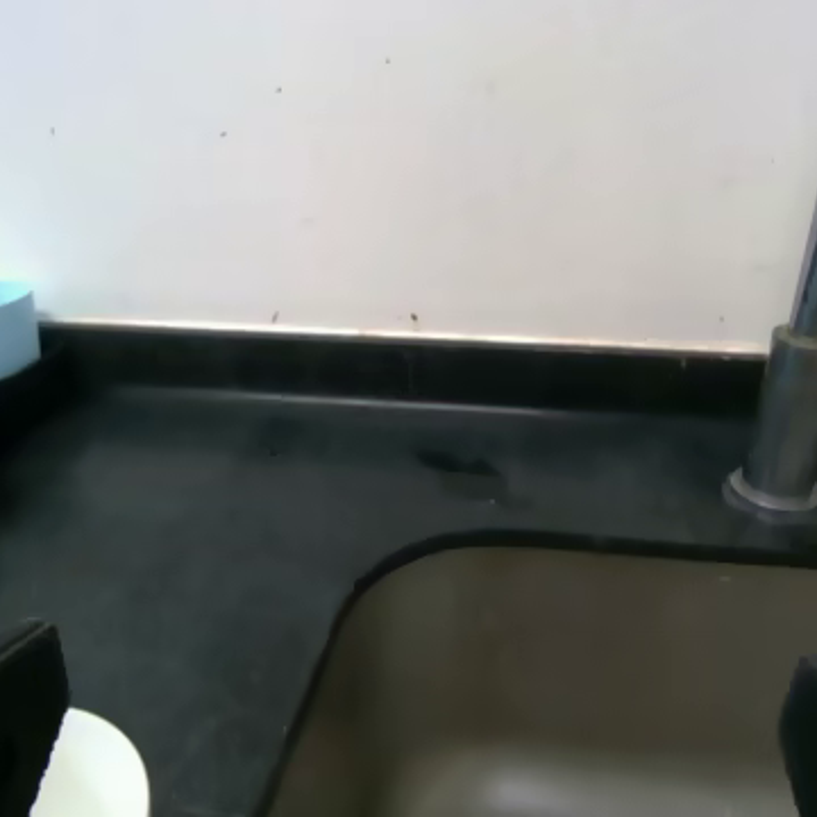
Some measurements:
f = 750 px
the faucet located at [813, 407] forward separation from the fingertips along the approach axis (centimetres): 27.5
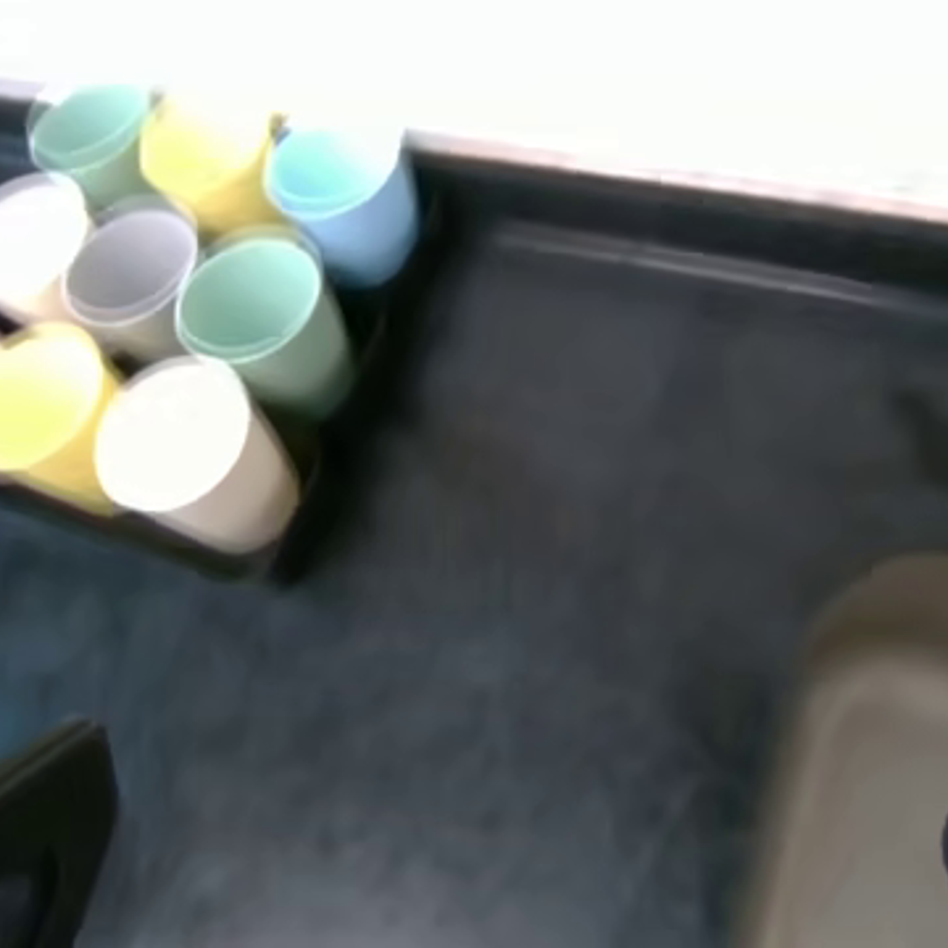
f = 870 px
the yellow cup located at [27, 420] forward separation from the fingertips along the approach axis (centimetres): 31.8
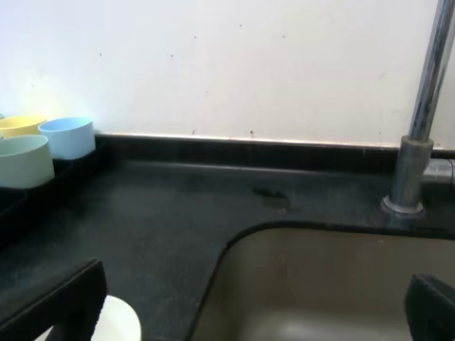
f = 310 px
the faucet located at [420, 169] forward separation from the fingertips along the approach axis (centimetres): 27.5
